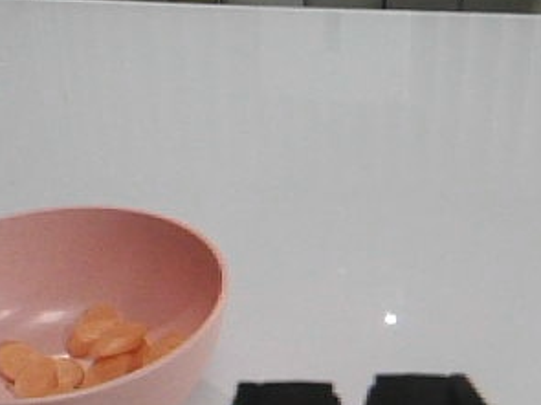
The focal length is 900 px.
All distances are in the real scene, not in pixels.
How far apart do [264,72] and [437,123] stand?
16.4 cm

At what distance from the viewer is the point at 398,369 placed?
0.40 meters

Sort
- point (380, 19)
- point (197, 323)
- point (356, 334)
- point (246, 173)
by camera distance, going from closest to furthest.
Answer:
point (197, 323) < point (356, 334) < point (246, 173) < point (380, 19)

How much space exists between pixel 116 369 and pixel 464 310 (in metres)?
0.17

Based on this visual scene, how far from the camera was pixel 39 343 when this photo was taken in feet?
1.35

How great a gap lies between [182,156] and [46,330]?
0.21m

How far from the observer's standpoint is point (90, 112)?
0.67m

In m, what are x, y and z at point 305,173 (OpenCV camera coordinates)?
(0.022, -0.019, 0.576)

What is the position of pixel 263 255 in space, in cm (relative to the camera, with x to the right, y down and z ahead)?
(-0.4, 2.9, 48.7)

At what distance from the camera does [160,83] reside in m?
0.72

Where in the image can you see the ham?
(83,352)

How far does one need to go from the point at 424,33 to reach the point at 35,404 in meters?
0.60

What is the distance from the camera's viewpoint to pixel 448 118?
65.2cm

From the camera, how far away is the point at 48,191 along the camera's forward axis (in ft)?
1.83

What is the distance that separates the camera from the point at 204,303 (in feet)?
1.28

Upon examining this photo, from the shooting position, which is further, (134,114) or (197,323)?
(134,114)

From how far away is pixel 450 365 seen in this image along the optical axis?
40.2cm

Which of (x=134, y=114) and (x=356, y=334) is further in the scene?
(x=134, y=114)
